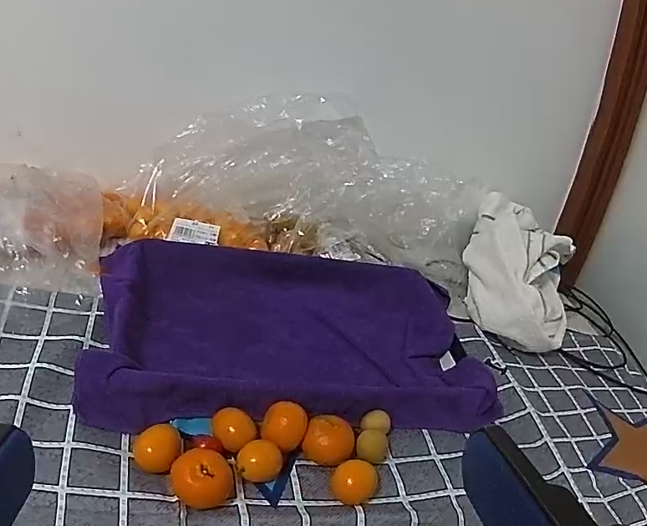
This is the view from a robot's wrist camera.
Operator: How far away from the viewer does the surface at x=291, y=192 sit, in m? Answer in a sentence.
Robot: The camera sees the surface at x=291, y=192 at a depth of 0.657m.
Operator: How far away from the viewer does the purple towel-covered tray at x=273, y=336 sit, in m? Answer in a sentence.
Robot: The camera sees the purple towel-covered tray at x=273, y=336 at a depth of 0.494m.
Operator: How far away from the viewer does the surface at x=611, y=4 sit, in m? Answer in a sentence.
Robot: The camera sees the surface at x=611, y=4 at a depth of 0.677m.
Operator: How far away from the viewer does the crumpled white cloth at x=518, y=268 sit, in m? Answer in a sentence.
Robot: The camera sees the crumpled white cloth at x=518, y=268 at a depth of 0.593m.
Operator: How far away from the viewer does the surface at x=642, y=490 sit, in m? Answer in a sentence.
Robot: The camera sees the surface at x=642, y=490 at a depth of 0.411m.
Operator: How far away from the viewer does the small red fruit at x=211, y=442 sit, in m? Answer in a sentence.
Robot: The camera sees the small red fruit at x=211, y=442 at a depth of 0.349m.
